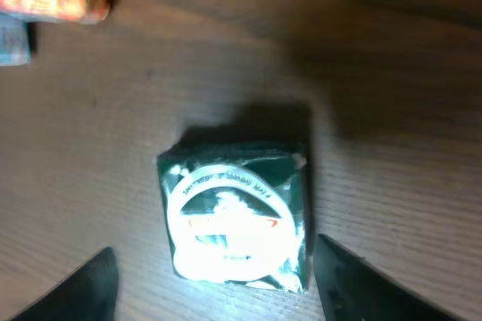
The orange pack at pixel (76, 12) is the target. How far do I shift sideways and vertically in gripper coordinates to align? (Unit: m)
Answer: left: 0.054 / up: 0.077
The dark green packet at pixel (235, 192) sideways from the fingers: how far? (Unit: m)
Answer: right: 0.012
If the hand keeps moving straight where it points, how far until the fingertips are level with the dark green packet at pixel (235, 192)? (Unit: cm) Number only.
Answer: 2.8
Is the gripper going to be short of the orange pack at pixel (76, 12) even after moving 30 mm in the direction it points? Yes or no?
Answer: Yes.
